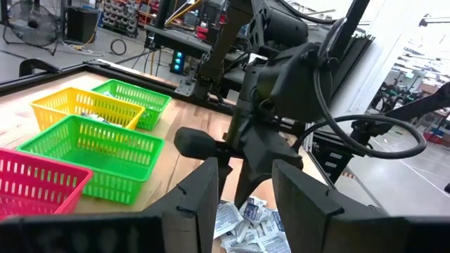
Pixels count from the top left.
(1) sideways offset the green bin at (88, 143) vs gripper
Solution: 9.6 inches left
(2) What is the projected distance from the fingertips to the green bin at (88, 143) along the approach direction?
Solution: 9.9 inches
